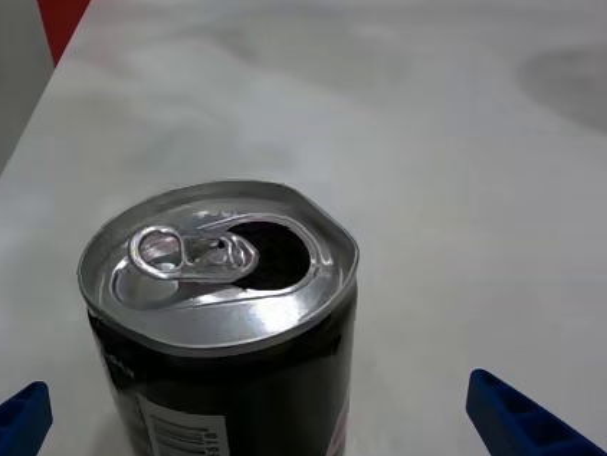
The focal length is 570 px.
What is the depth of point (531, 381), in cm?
20.5
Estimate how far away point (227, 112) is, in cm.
41.5
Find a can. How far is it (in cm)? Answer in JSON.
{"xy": [226, 348], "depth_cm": 8.7}
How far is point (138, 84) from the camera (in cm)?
47.0
